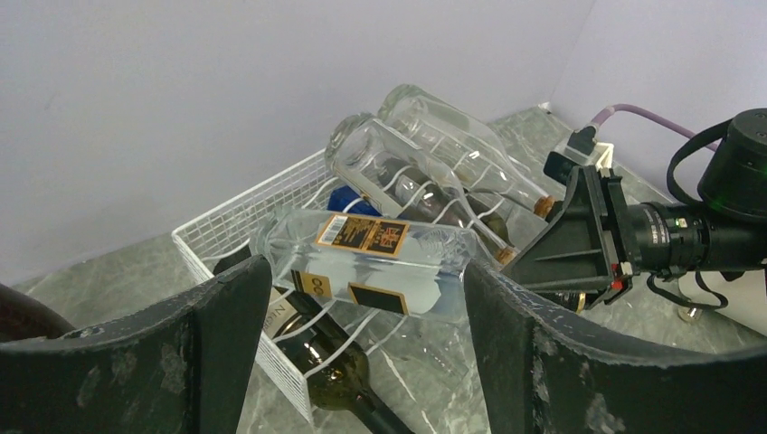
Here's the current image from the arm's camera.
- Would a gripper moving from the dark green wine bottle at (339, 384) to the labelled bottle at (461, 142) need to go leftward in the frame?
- No
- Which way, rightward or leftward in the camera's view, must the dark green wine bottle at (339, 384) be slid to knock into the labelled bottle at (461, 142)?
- Rightward
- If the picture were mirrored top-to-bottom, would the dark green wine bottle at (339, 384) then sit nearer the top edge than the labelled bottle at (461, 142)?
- Yes
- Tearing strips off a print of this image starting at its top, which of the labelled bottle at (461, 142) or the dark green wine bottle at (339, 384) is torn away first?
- The labelled bottle
